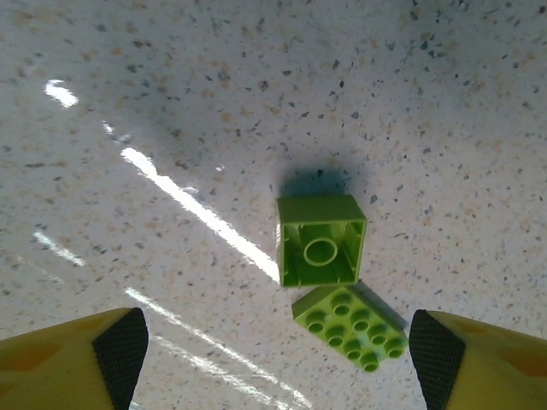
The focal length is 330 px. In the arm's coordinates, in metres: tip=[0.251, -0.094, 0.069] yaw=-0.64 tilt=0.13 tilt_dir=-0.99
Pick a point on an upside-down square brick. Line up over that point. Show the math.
Upside-down square brick: pixel (322, 242)
Where the gripper would land: (262, 217)
Gap right in the image ≈ 0.022 m
Gap up in the image ≈ -0.003 m
Image right, in the arm's axes = (cos(yaw), sin(yaw)) = (cos(-0.64), sin(-0.64)) = (0.802, -0.597)
Image up, in the arm's axes = (-sin(yaw), cos(yaw)) = (0.597, 0.802)
Move = gap right * image right + gap up * image up = 0.022 * (0.802, -0.597) + (-0.003) * (0.597, 0.802) = (0.016, -0.016) m
Target = tip + move = (0.251, -0.094) + (0.016, -0.016) = (0.267, -0.110) m
Length of the move = sqrt(0.016^2 + (-0.016)^2) = 0.023 m
Lined up to begin with (within 0.02 m)? 0.023 >= 0.02, so no
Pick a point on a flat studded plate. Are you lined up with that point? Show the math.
Flat studded plate: pixel (350, 326)
Where the gripper would land: (262, 217)
Gap right in the image ≈ 0.042 m
Gap up in the image ≈ -0.062 m
Image right, in the arm's axes = (cos(yaw), sin(yaw)) = (cos(-0.64), sin(-0.64)) = (0.802, -0.597)
Image up, in the arm's axes = (-sin(yaw), cos(yaw)) = (0.597, 0.802)
Move = gap right * image right + gap up * image up = 0.042 * (0.802, -0.597) + (-0.062) * (0.597, 0.802) = (-0.003, -0.075) m
Target = tip + move = (0.251, -0.094) + (-0.003, -0.075) = (0.248, -0.169) m
Length of the move = sqrt((-0.003)^2 + (-0.075)^2) = 0.075 m
Lined up (within 0.02 m)? 0.075 >= 0.02, so no
